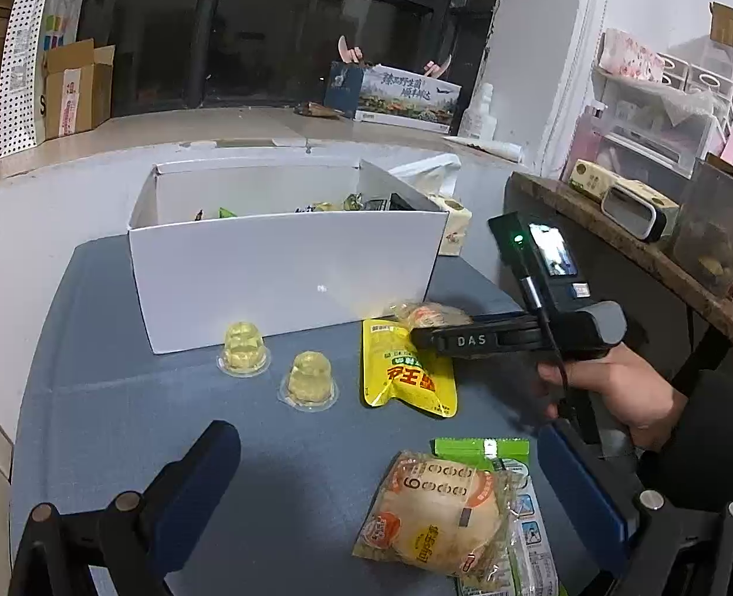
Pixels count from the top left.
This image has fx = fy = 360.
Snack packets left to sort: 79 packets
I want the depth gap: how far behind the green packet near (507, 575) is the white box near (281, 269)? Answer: 5.5 inches farther.
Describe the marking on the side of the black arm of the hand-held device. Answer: It has the letters "DAS" printed in a light colour.
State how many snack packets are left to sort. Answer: 79 packets
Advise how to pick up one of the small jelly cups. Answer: Grip its sides gently, without squeezing.
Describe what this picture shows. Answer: A hand holds a black gripper device over a blue-grey tabletop with packaged snacks, two jelly cups and an open white box, while another gripper's jaws show at the bottom edge.
